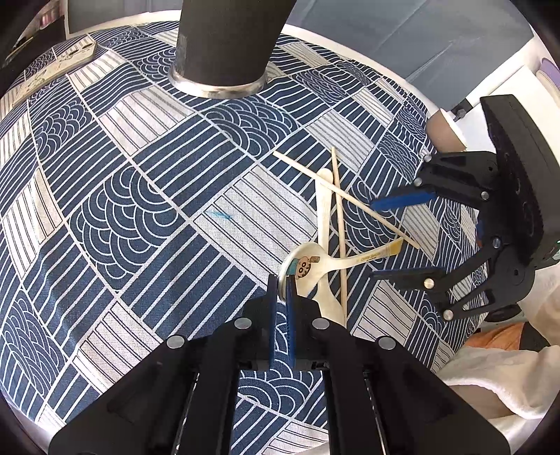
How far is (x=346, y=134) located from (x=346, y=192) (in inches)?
3.39

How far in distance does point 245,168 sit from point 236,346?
0.14 meters

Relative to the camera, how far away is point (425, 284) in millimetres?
126

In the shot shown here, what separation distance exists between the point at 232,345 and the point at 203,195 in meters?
0.11

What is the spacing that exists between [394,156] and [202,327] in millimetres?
295

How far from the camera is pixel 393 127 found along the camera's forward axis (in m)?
0.28

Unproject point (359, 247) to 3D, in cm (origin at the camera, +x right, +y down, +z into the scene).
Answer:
(7.1, 1.8, 18.3)

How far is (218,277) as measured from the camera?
13.4 cm

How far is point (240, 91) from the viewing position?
18.8 cm

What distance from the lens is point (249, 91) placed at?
0.641ft

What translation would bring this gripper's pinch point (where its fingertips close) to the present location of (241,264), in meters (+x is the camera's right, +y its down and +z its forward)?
(-0.025, -0.010, 0.012)

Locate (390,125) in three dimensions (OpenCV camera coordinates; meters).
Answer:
(0.176, -0.162, 0.282)

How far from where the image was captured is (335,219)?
0.18 metres

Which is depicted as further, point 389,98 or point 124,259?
point 389,98

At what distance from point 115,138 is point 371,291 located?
262 mm

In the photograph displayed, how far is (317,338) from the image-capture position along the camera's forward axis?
0.07 metres

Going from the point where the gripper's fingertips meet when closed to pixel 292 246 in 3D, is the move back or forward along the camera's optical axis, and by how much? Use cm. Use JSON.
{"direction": "forward", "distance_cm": 2.9}

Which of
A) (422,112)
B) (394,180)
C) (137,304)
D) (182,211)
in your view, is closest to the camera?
(137,304)

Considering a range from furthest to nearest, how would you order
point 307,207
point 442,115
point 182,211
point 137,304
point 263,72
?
point 442,115 → point 263,72 → point 307,207 → point 182,211 → point 137,304

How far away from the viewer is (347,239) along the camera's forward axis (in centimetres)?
18.1

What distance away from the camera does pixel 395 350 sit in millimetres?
60

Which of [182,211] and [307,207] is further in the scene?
[307,207]

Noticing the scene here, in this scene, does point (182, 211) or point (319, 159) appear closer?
point (182, 211)

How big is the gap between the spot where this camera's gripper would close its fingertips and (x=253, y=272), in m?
0.02

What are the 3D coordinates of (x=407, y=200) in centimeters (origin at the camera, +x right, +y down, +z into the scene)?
(10.9, -2.3, 15.9)

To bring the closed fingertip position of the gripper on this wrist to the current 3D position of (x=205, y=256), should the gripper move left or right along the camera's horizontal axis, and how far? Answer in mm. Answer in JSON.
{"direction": "left", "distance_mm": 48}

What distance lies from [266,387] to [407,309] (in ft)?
0.52
